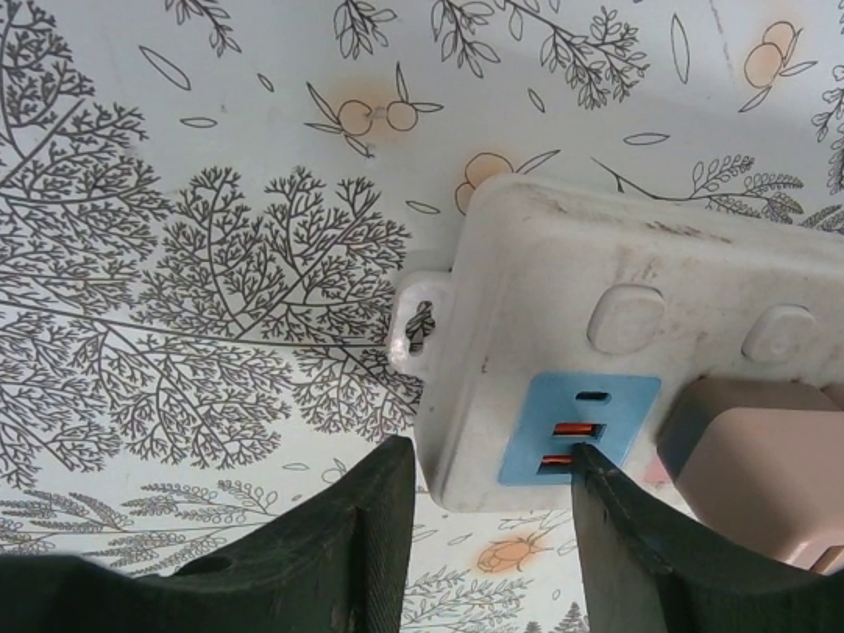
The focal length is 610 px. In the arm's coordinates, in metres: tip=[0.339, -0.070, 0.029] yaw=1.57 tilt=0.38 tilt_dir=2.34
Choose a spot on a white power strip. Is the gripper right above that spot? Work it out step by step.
White power strip: pixel (573, 281)
Where the gripper would land: (490, 452)
Offset right in the picture ≈ 0.013 m
Offset up in the picture ≈ 0.050 m
Picture right, in the arm's axes = (cos(yaw), sin(yaw)) = (cos(1.57), sin(1.57)) = (0.001, 1.000)
Picture up, in the arm's axes = (-sin(yaw), cos(yaw)) = (-1.000, 0.001)
Move = offset right × picture right + offset up × picture up = 0.013 × (0.001, 1.000) + 0.050 × (-1.000, 0.001) = (-0.050, 0.013) m
New position = tip + move = (0.339, -0.070) + (-0.050, 0.013) = (0.289, -0.057) m
Distance to move = √((-0.050)² + 0.013²) = 0.052 m
Lined up (within 0.02 m)? 0.052 ≥ 0.02, so no
